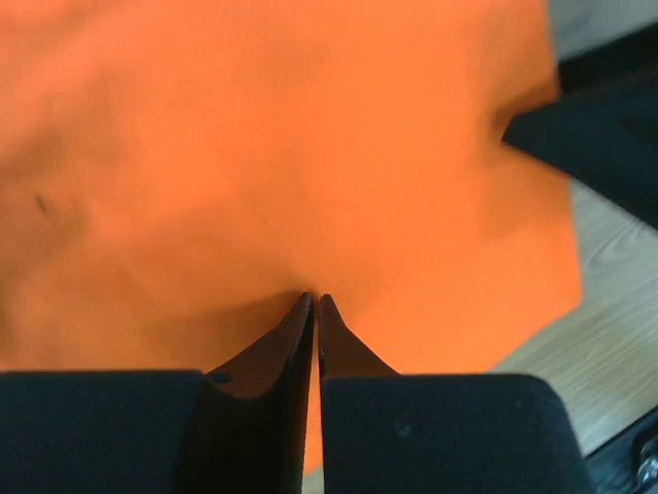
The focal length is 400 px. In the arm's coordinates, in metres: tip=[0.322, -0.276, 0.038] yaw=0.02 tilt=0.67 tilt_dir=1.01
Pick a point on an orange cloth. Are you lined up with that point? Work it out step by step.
Orange cloth: at (267, 155)
Where the gripper would land if lowered straight down: (312, 300)
Error right in the image ≈ -0.015 m
Error up in the image ≈ 0.054 m
Image right, in the arm's axes = (cos(yaw), sin(yaw)) = (cos(0.02), sin(0.02)) = (1.000, 0.020)
Image up, in the arm's axes = (-sin(yaw), cos(yaw)) = (-0.020, 1.000)
Move = error right * image right + error up * image up = -0.015 * (1.000, 0.020) + 0.054 * (-0.020, 1.000) = (-0.016, 0.054) m
Goal = tip + move = (0.322, -0.276) + (-0.016, 0.054) = (0.306, -0.222) m
Distance to move = sqrt((-0.016)^2 + 0.054^2) = 0.056 m
Lined up (within 0.02 m)? 0.056 >= 0.02, so no
